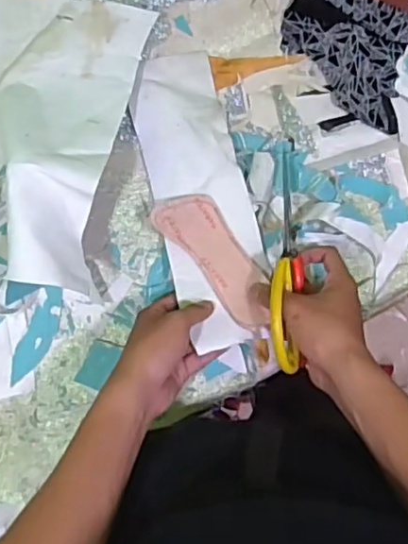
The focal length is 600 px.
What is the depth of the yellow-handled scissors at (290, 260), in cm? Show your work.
Edges: (293, 146), (281, 371)
Actual span across the line of sight ≈ 22.2 cm
Span in pixels = sqrt((293 - 281)^2 + (371 - 146)^2) = 225 px
Depth = focal length * actual span / span in pixels = 600 * 22.2 / 225 = 59.2 cm
